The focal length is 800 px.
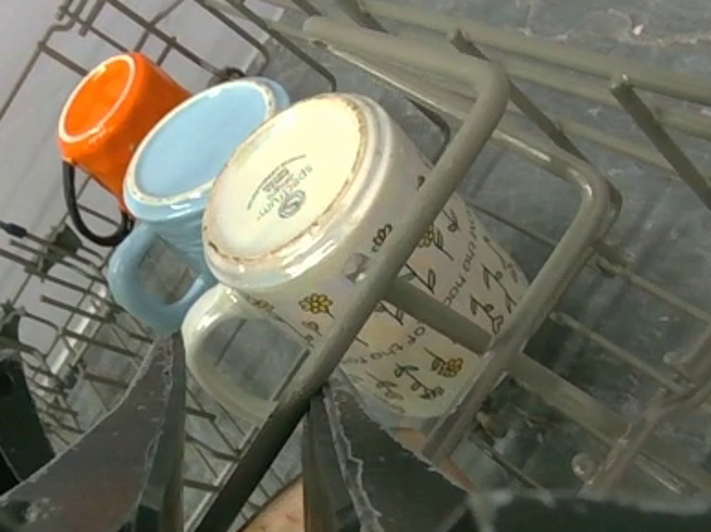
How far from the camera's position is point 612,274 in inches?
14.23

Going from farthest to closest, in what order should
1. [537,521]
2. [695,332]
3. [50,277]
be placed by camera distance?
[50,277], [695,332], [537,521]

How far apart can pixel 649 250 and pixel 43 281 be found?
42.2 centimetres

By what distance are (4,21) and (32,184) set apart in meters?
0.137

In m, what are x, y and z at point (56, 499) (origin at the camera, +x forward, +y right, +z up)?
(0.076, -0.030, -0.023)

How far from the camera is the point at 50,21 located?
607mm

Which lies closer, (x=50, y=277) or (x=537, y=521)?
(x=537, y=521)

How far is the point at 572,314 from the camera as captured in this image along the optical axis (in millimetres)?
377

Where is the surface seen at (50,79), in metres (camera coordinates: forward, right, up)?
(0.626, -0.250, 0.153)

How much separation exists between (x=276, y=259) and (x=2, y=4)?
17.66 inches

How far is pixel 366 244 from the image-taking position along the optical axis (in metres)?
0.249

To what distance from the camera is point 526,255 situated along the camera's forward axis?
0.394 m

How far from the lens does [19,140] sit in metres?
0.632

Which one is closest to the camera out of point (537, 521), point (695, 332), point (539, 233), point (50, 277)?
point (537, 521)

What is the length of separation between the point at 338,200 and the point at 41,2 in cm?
45.9

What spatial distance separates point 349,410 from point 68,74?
0.594m

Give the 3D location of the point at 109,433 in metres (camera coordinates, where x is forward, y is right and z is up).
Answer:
(0.096, -0.031, -0.021)

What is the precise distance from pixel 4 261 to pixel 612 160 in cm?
51.0

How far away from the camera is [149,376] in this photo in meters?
0.123

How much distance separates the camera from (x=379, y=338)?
10.30 inches

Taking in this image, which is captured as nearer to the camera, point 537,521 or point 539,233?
point 537,521

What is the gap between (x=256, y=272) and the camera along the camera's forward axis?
265 mm
